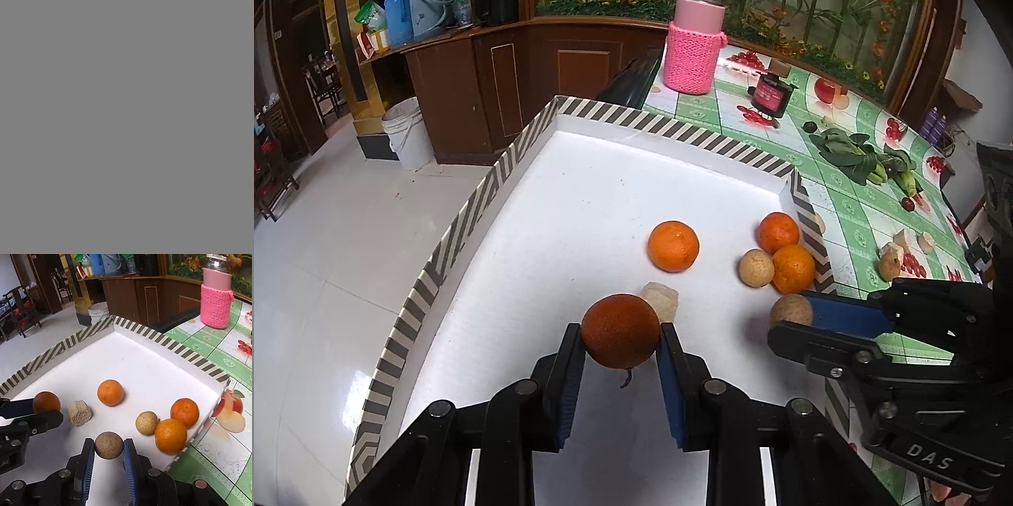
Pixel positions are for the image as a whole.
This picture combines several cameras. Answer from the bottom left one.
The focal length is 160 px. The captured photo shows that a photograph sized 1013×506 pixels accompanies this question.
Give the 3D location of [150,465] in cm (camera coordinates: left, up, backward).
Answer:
(-1.6, -5.0, -8.3)

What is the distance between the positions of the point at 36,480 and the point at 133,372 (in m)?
0.19

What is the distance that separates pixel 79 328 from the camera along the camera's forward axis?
7.126 ft

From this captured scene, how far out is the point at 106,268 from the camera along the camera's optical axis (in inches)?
46.98

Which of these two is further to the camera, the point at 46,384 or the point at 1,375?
the point at 1,375

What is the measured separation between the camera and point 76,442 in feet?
0.51

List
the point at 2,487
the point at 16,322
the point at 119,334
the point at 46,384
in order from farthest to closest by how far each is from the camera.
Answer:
1. the point at 16,322
2. the point at 119,334
3. the point at 46,384
4. the point at 2,487

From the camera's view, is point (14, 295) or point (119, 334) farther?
point (14, 295)

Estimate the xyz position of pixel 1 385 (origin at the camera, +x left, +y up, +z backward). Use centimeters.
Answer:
(17.8, -0.1, -17.5)

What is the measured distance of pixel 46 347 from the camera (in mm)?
1921

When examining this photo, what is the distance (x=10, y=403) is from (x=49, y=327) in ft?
9.13

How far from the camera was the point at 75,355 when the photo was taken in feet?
0.84

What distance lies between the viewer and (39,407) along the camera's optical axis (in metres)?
0.14

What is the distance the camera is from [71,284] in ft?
5.86

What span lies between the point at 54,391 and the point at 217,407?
0.23 m

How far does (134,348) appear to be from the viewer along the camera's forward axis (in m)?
0.26

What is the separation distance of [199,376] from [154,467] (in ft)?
0.44

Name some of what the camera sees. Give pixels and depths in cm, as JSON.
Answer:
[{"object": "beige rough chunk", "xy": [79, 412], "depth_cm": 15.8}, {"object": "small tan round fruit", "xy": [108, 445], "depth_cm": 10.5}, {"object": "pale brown ball-shaped fruit", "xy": [146, 423], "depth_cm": 14.8}]
